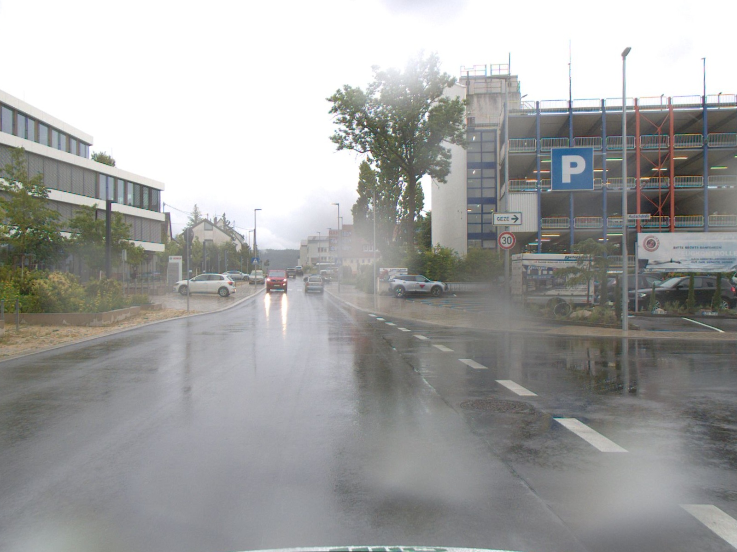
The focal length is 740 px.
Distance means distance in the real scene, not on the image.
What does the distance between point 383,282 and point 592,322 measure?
1415 inches

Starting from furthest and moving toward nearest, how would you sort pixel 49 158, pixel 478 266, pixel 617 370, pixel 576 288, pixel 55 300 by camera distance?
pixel 49 158, pixel 478 266, pixel 576 288, pixel 617 370, pixel 55 300

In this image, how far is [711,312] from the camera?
26917 mm

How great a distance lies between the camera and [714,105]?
60.2 metres

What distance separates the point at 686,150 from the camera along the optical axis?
60.2 metres

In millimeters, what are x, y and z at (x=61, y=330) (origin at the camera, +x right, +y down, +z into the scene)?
(-8287, 1387, 19881)

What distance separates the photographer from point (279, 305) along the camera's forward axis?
68024 millimetres

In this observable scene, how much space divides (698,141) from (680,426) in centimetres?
5835

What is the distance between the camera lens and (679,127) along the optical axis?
6528 centimetres

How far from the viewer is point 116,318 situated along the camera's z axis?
74.5ft

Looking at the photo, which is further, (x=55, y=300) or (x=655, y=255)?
(x=655, y=255)

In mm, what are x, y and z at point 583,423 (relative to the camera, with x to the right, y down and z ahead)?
(2238, 1469, 7821)

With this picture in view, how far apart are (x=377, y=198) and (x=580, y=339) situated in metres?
49.5

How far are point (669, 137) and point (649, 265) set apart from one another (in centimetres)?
3696

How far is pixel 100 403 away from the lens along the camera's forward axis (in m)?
8.72

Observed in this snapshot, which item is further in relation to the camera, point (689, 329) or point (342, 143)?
point (342, 143)

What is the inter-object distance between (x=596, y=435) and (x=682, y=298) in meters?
21.9

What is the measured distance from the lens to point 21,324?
20.9 m

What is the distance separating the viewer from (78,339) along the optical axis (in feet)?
56.3

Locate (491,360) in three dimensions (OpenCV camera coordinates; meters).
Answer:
(4.18, 2.75, 25.32)

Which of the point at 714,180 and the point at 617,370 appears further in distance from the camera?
the point at 714,180

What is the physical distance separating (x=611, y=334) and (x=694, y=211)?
58.5 m

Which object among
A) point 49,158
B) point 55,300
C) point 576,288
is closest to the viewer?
point 55,300
